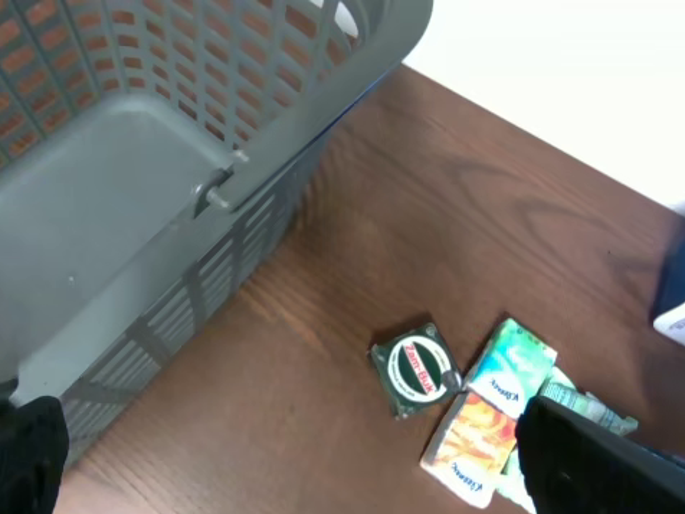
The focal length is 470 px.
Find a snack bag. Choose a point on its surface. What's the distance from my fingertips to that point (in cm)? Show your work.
Where the fingertips would meet: at (284, 425), depth ≈ 9.5 cm
Snack bag: at (472, 445), depth ≈ 37.5 cm
Ahead = object depth - fingertip depth = 37.5 - 9.5 = 28.0 cm
Right of the fingertips ≈ 14.9 cm
Down from the fingertips ≈ 11.6 cm
Total distance = sqrt(ahead^2 + right^2 + down^2) = sqrt(28.0^2 + 14.9^2 + 11.6^2) = 33.8 cm
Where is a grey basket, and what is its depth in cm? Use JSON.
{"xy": [75, 138], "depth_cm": 45.0}
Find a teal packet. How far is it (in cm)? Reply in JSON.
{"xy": [507, 376], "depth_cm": 39.7}
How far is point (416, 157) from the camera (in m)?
0.509
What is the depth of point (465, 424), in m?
0.382
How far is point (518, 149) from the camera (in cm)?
52.4
